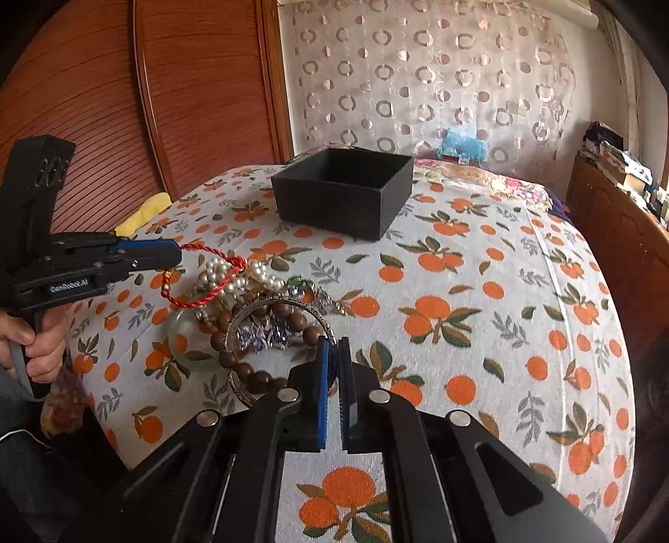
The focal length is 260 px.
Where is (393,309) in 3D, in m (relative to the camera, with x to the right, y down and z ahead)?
(0.046, 0.020, 0.190)

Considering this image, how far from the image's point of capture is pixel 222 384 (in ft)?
0.502

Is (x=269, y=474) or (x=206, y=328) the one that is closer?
(x=269, y=474)

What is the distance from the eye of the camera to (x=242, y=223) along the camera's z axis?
1.006 ft

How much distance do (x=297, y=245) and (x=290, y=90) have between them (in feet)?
7.658

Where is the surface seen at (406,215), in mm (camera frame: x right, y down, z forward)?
(87, -78, 288)

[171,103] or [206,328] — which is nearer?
[206,328]

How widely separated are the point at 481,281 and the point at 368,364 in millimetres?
130

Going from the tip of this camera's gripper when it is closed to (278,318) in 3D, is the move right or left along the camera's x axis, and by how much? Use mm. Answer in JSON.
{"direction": "left", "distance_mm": 37}

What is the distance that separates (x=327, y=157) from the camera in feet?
1.107

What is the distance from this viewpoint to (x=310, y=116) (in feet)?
6.430

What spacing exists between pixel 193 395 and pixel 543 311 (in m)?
0.287

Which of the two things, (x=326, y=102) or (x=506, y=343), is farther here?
(x=326, y=102)

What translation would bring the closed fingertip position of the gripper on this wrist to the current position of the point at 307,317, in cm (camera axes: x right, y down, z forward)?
(-1.9, -1.1, 5.3)

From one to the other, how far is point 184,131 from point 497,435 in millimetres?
1157

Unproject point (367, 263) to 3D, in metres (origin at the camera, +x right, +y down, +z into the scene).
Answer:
(0.032, -0.017, 0.231)

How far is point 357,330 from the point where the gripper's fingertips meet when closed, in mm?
53

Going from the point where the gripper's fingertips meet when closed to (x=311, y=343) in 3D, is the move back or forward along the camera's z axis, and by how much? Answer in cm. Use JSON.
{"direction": "forward", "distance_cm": 3.4}

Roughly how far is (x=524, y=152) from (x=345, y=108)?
4.882ft

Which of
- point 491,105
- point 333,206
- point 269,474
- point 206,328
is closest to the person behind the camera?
point 269,474

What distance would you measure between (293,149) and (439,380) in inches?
99.77

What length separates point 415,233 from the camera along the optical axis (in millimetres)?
261

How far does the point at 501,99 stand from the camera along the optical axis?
47.71 inches

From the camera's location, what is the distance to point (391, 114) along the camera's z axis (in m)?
1.692

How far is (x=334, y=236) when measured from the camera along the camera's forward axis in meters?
0.266

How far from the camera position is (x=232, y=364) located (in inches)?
5.59

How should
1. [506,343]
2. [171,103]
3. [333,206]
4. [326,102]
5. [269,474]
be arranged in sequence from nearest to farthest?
[269,474], [506,343], [333,206], [171,103], [326,102]
